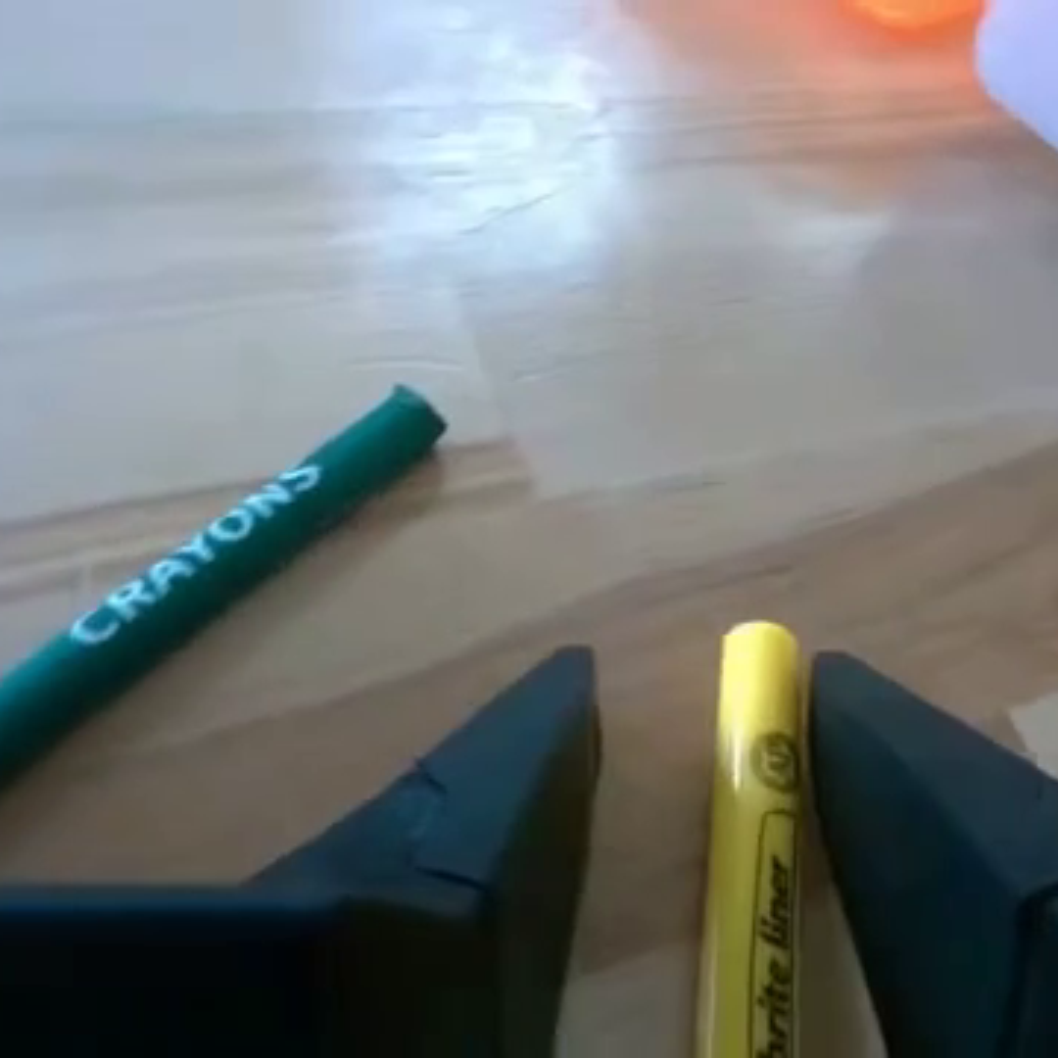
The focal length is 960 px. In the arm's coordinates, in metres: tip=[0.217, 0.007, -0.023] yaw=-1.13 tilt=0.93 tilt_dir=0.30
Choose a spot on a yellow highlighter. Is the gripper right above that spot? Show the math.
Yellow highlighter: at (747, 839)
Going straight down, the gripper lands at: (708, 702)
Offset right in the image: about 0.003 m
Offset up in the image: about -0.016 m
Image right, in the arm's axes = (cos(yaw), sin(yaw)) = (cos(-1.13), sin(-1.13)) = (0.427, -0.904)
Image up, in the arm's axes = (-sin(yaw), cos(yaw)) = (0.904, 0.427)
Move = offset right * image right + offset up * image up = 0.003 * (0.427, -0.904) + (-0.016) * (0.904, 0.427) = (-0.013, -0.010) m
Target = tip + move = (0.217, 0.007) + (-0.013, -0.010) = (0.204, -0.003) m
Distance to move = sqrt((-0.013)^2 + (-0.010)^2) = 0.016 m
Lined up (within 0.02 m)? 0.016 < 0.02, so yes
